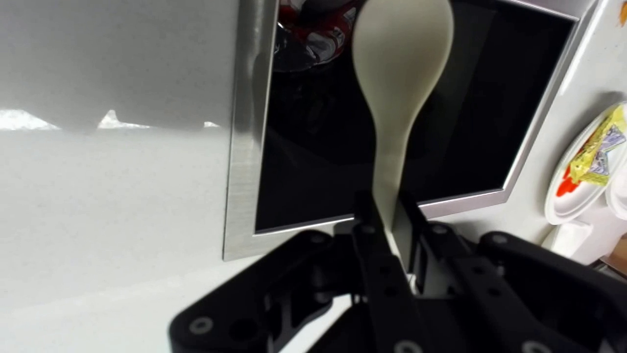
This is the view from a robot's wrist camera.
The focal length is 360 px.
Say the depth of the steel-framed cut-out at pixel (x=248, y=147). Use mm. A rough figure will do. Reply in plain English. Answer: In camera coordinates, the steel-framed cut-out at pixel (x=248, y=147) has a depth of 185 millimeters.
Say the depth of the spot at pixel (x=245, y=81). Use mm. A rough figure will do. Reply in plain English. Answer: In camera coordinates, the spot at pixel (x=245, y=81) has a depth of 168 millimeters.
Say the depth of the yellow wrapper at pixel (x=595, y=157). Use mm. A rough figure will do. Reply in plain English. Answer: In camera coordinates, the yellow wrapper at pixel (x=595, y=157) has a depth of 378 millimeters.
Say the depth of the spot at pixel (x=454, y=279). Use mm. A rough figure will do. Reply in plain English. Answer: In camera coordinates, the spot at pixel (x=454, y=279) has a depth of 97 millimeters.
